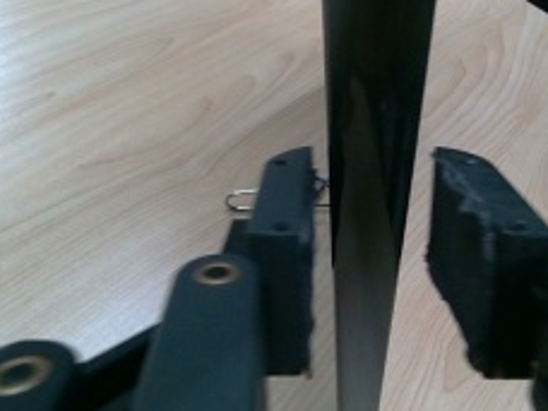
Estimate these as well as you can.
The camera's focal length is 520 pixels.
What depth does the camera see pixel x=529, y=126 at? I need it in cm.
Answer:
41.8 cm
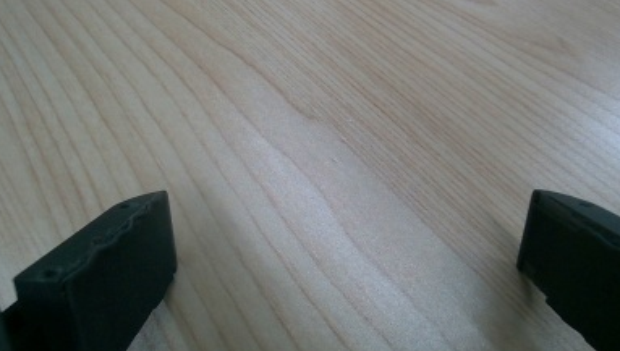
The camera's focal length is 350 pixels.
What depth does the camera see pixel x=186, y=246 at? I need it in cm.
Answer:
9.7 cm
